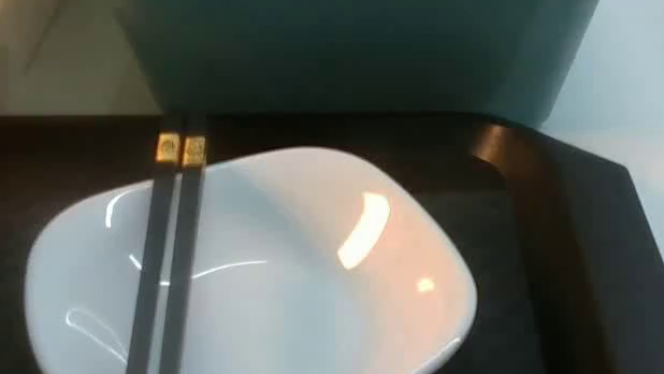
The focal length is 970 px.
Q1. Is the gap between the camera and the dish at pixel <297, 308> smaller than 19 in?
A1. yes

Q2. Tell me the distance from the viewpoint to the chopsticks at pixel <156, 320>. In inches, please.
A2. I'd say 12.2 in.

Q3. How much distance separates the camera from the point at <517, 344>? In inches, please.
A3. I'd say 12.2 in.

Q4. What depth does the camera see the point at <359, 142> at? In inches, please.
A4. The camera is 15.8 in from the point at <359, 142>.

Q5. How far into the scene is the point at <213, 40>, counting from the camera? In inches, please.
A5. Close to 15.3 in.

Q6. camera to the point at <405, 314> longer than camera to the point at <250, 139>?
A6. no

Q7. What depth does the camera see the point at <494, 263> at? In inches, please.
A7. Depth: 13.5 in.

